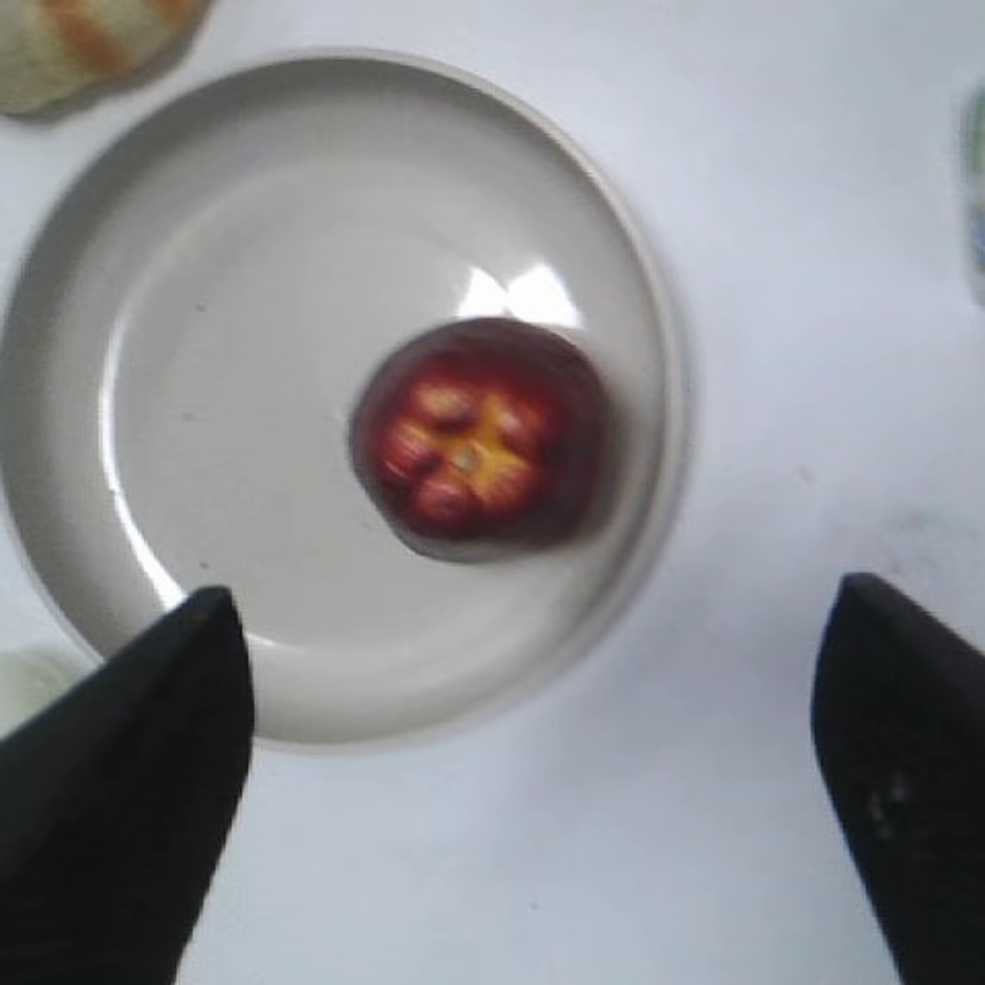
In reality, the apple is 72 mm wide.
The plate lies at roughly 318 mm from the camera.
